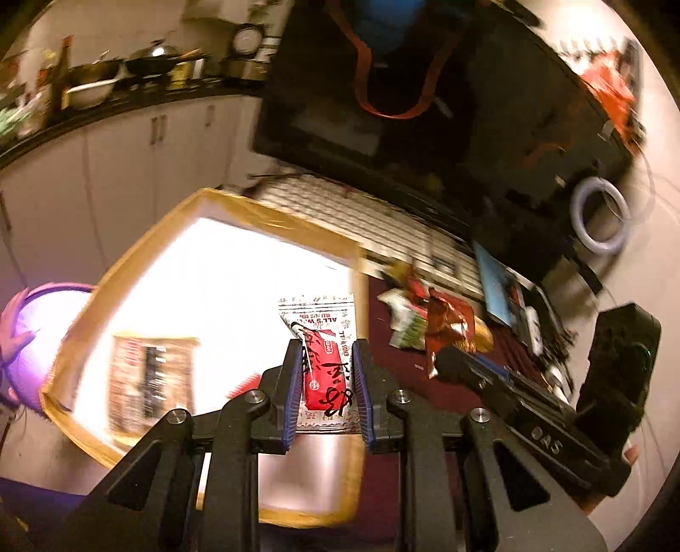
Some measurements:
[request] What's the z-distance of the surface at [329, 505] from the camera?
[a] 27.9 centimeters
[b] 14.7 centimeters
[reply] [b] 14.7 centimeters
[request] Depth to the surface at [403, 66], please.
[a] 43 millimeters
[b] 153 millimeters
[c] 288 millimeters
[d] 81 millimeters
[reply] [c] 288 millimeters
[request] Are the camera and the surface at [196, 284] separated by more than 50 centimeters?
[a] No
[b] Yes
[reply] [a] No
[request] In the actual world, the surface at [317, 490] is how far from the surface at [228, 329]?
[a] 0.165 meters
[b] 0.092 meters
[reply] [a] 0.165 meters
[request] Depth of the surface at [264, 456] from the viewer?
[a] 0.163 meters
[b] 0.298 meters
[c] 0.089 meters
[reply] [a] 0.163 meters
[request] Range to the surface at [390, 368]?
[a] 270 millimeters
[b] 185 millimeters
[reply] [a] 270 millimeters
